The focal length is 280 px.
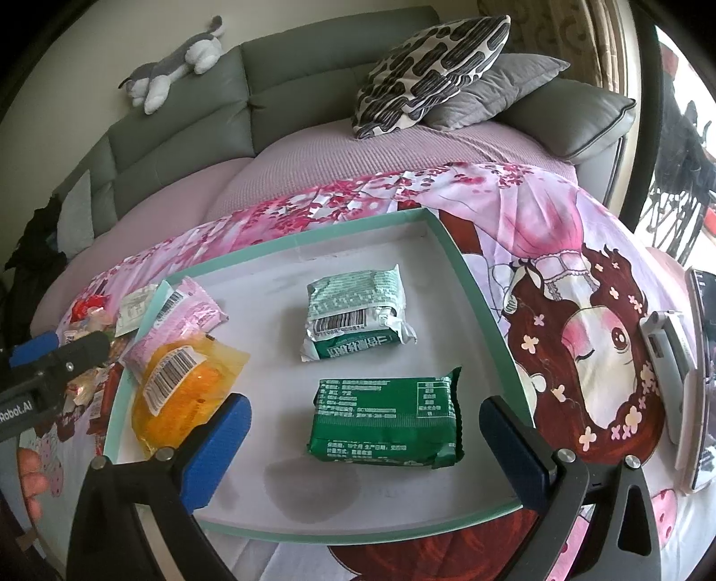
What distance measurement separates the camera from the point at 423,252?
23.0 centimetres

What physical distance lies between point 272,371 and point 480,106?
60.4cm

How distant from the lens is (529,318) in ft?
0.556

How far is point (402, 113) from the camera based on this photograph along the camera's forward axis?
1.429 ft

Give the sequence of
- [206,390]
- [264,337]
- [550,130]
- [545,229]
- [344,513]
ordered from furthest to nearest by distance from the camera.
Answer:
[550,130] → [545,229] → [264,337] → [206,390] → [344,513]

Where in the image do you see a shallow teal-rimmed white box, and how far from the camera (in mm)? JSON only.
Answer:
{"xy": [445, 313], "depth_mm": 186}

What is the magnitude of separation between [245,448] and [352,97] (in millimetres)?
968

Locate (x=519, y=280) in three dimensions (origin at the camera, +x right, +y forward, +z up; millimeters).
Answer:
(125, 194, 28)

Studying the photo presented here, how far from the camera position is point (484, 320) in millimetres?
154

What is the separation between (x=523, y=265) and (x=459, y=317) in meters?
0.087

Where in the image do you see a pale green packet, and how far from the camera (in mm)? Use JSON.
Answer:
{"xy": [353, 313], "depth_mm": 166}

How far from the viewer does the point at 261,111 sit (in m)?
0.725

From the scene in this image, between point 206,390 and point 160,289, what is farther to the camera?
point 160,289

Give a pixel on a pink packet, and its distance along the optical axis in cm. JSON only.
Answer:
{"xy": [178, 313], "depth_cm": 19.1}

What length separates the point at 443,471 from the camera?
0.407 ft

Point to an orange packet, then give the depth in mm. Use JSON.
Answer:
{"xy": [178, 380], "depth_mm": 133}

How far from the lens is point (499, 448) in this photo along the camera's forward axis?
0.278ft

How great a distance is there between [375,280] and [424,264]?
2.50 inches

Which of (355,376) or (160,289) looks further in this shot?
(160,289)

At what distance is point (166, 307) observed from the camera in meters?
0.192

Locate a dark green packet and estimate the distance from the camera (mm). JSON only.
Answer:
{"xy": [386, 415], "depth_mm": 126}

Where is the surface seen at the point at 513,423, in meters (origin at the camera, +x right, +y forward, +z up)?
(0.052, 0.080, -0.037)
